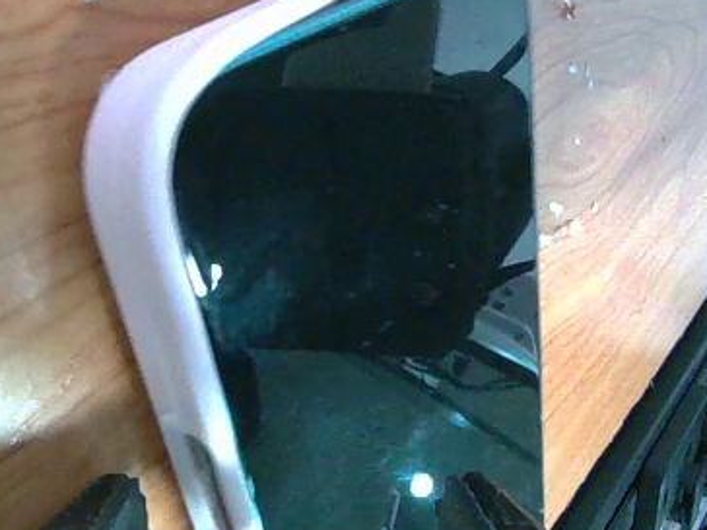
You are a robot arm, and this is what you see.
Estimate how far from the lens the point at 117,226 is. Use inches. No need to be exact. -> 3 inches
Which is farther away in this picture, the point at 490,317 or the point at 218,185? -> the point at 490,317
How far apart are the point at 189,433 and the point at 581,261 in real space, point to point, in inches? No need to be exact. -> 6 inches
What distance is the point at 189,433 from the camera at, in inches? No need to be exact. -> 3 inches
